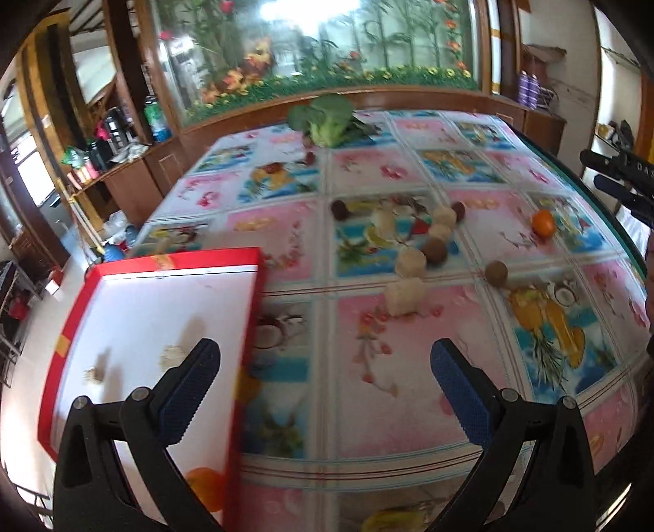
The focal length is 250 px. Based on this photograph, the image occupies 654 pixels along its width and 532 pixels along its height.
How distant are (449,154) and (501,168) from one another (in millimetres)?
97

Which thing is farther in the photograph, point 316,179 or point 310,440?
point 316,179

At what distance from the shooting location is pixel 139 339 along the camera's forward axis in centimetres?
19.1

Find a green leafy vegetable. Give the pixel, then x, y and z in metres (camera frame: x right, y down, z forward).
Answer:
(327, 119), at (0.005, -0.266, 0.389)

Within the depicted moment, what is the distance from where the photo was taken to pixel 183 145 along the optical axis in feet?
3.787

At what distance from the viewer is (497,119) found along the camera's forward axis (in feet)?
1.492

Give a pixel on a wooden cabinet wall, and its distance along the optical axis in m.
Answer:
(368, 98), 1.027 m

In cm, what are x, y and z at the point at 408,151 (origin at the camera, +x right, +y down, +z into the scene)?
(14.6, -20.3, 38.1)

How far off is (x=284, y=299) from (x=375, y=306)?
7.8 cm

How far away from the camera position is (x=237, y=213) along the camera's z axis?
320mm

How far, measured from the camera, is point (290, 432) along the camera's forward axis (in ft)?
0.458

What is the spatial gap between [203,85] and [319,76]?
2.073 ft

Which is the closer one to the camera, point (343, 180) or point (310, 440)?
point (310, 440)

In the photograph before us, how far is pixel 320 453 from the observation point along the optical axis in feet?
0.418

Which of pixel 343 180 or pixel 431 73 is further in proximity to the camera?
pixel 431 73

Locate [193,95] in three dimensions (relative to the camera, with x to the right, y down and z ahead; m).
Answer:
(-0.728, -0.972, 1.015)

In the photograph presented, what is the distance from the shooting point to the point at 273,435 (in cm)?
13.9

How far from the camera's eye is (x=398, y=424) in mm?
133

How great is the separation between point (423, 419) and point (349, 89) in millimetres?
1330

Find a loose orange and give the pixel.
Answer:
(543,223)

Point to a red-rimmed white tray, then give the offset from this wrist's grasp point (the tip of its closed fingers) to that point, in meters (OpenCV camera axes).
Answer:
(171,262), offset (-0.163, -0.043, 0.104)
